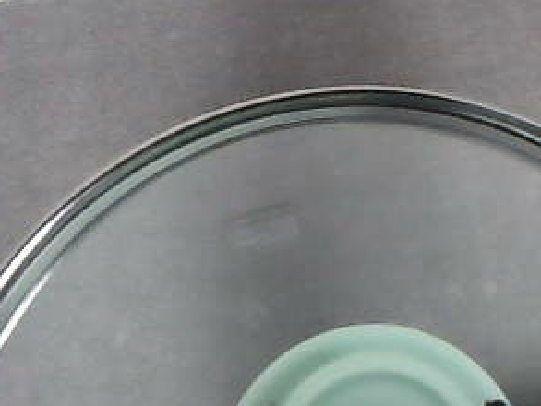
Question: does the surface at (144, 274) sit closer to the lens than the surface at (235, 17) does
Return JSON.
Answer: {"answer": true}

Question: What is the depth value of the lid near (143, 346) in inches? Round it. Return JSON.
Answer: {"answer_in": 16}

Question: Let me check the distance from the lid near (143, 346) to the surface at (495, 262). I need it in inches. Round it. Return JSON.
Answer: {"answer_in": 7}

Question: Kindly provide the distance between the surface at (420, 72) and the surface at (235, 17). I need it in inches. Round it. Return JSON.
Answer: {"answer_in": 4}

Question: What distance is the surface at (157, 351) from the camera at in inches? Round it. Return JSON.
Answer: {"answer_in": 16}

